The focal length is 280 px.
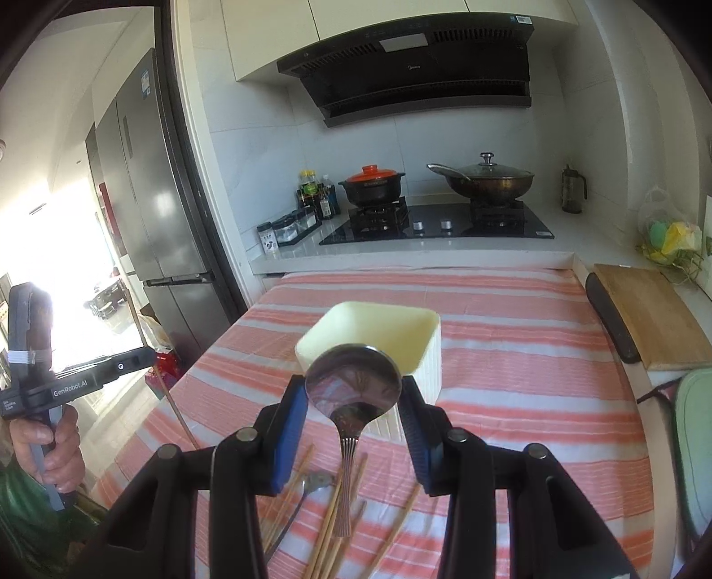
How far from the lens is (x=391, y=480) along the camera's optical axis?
0.27 m

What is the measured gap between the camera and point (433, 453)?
0.06 metres

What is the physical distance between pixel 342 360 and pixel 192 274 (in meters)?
1.15

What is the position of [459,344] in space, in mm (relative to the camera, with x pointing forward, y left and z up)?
(447, -179, -93)

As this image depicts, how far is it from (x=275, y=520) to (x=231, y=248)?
2.726 ft

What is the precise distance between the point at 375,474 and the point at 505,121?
1266 mm

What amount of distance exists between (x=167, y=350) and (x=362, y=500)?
1.92m

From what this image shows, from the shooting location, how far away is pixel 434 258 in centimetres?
70.4

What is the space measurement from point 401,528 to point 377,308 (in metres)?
0.29

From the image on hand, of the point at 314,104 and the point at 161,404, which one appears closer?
the point at 161,404

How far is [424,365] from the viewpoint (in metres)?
0.28

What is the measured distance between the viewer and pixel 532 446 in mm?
59

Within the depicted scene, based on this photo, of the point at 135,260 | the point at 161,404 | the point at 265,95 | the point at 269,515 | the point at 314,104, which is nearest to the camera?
the point at 269,515

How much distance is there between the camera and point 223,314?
1071 mm

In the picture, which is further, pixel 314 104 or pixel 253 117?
pixel 314 104

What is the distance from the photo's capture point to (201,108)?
0.67 meters

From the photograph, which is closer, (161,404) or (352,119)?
(161,404)

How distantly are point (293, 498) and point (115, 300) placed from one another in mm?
5723

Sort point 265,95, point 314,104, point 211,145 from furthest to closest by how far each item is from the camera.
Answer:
point 314,104 > point 265,95 > point 211,145

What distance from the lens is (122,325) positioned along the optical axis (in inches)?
133.65

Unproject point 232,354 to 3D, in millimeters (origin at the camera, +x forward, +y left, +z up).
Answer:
(559, 276, -141)

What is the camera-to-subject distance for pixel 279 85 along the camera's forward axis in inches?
40.33

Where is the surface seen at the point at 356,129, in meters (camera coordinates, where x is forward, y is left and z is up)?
(1.127, -0.004, 0.745)
